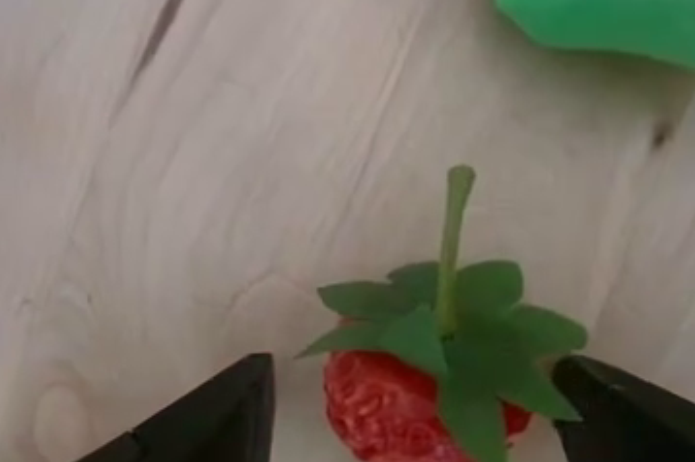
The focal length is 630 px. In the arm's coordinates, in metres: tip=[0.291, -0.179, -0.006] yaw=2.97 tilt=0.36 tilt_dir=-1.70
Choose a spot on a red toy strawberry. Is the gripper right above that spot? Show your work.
Red toy strawberry: pixel (439, 344)
Where the gripper would land: (401, 379)
Offset right in the image ~ 0.005 m
Offset up in the image ~ 0.009 m
Image right, in the arm's axes = (cos(yaw), sin(yaw)) = (cos(2.97), sin(2.97)) = (-0.985, 0.171)
Image up, in the arm's axes = (-sin(yaw), cos(yaw)) = (-0.171, -0.985)
Move = offset right * image right + offset up * image up = 0.005 * (-0.985, 0.171) + 0.009 * (-0.171, -0.985) = (-0.006, -0.008) m
New position = tip + move = (0.291, -0.179) + (-0.006, -0.008) = (0.285, -0.187) m
Distance to move = sqrt((-0.006)**2 + (-0.008)**2) = 0.010 m
Lined up (within 0.02 m)? 0.010 < 0.02, so yes
